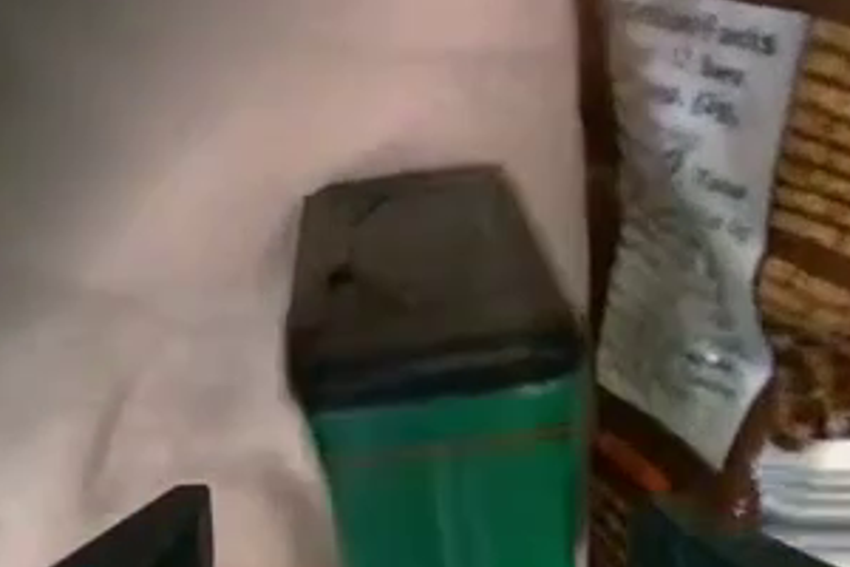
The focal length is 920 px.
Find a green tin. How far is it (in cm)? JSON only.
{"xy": [446, 523], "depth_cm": 9.6}
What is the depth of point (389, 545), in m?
0.10
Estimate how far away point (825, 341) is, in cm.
10.4
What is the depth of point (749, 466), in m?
0.12
